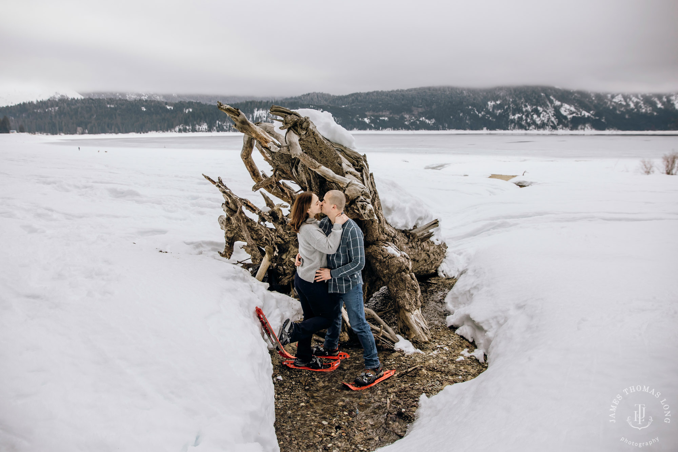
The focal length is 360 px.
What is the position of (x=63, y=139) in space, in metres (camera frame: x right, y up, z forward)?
(-45.44, 14.24, 58.59)

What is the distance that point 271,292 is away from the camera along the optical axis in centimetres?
484

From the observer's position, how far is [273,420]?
9.97 ft

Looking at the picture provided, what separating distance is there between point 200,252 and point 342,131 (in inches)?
119

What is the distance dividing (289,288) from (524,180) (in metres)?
14.4

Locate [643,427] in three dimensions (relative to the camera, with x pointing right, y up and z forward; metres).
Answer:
(1.84, -1.21, 2.14)

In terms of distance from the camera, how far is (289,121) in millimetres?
4797

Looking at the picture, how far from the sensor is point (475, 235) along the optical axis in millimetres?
8797

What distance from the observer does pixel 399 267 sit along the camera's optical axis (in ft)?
16.5

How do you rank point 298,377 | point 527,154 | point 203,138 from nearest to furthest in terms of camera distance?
point 298,377 < point 527,154 < point 203,138

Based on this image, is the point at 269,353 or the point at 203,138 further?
the point at 203,138

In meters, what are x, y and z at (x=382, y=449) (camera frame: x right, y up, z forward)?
(0.35, -1.79, 2.85)

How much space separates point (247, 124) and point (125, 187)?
7.58 m

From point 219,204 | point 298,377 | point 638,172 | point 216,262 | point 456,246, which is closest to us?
point 298,377

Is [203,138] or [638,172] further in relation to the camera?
[203,138]

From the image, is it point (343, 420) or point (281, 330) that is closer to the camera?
point (343, 420)

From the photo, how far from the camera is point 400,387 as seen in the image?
145 inches

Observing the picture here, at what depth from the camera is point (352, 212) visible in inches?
193

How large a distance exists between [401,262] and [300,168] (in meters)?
1.97

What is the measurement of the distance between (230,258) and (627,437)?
522cm

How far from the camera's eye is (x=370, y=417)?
3271 mm

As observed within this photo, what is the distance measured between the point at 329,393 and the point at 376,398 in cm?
48

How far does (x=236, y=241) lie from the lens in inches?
238
